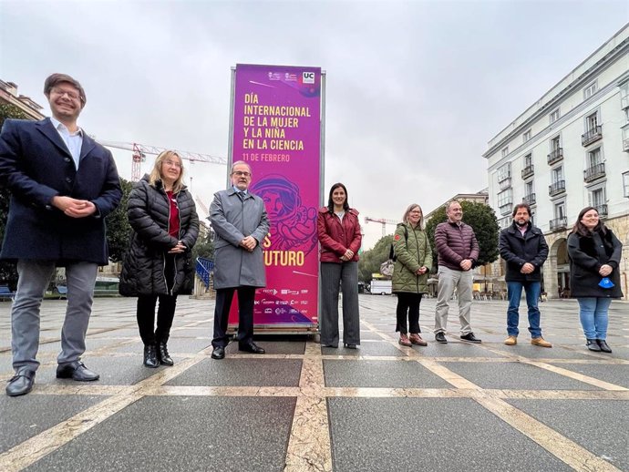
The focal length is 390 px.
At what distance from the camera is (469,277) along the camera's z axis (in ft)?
18.0

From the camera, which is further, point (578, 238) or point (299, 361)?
point (578, 238)

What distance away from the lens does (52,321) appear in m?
8.51

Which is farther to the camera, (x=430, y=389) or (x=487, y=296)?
(x=487, y=296)

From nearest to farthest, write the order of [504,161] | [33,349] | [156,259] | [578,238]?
[33,349] < [156,259] < [578,238] < [504,161]

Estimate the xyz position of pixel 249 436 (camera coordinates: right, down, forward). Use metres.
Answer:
(-0.30, 0.93, 1.79)

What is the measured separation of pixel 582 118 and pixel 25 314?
39.0 meters

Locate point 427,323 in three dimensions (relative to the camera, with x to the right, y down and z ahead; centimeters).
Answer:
(243, 190, 834)

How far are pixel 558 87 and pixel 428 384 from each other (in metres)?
41.0

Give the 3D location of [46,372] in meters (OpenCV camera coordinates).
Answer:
(-2.11, 1.07, 3.04)

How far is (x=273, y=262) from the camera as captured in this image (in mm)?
4914

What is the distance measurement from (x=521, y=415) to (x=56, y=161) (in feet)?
11.4

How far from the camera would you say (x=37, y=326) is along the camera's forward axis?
2.77 m

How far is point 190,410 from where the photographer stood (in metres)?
2.13

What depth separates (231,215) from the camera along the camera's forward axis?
408 cm

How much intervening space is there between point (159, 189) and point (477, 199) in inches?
2665

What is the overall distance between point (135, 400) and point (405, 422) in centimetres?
156

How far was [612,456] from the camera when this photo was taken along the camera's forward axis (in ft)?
5.44

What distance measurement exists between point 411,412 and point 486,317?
33.6 feet

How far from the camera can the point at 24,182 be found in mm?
2611

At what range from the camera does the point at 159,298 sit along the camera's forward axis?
344 cm

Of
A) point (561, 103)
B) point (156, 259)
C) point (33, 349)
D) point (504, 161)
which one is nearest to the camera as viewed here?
point (33, 349)

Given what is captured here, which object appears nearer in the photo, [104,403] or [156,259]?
[104,403]
